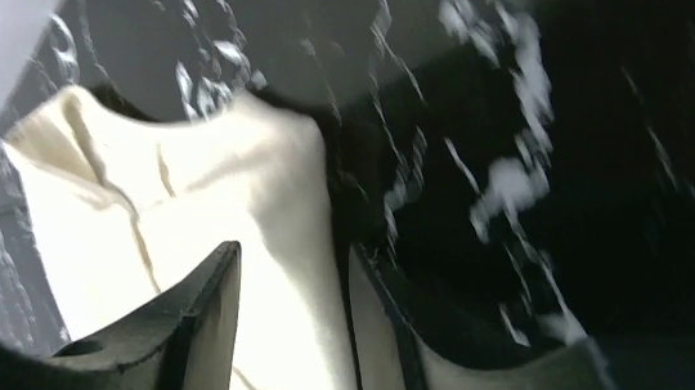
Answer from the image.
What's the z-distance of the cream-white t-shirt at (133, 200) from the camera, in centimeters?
24.4 centimeters.
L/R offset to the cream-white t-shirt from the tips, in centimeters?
Left 7.9 centimeters.
